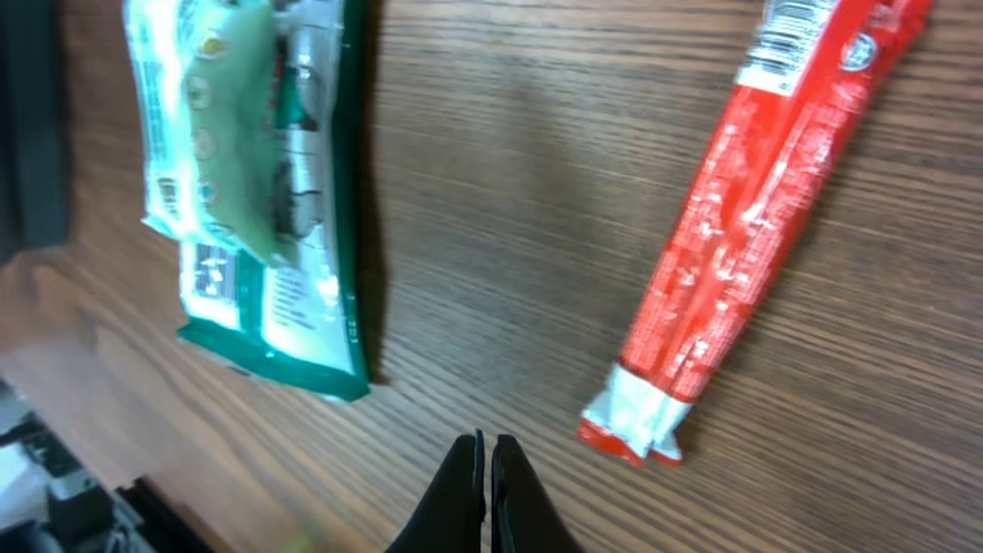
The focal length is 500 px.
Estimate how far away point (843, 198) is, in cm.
12.4
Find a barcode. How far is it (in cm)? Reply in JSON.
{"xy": [800, 23], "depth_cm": 10.9}
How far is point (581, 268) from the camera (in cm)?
16.6
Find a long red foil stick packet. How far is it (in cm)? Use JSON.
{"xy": [831, 45], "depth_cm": 10.8}
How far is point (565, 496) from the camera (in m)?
0.18
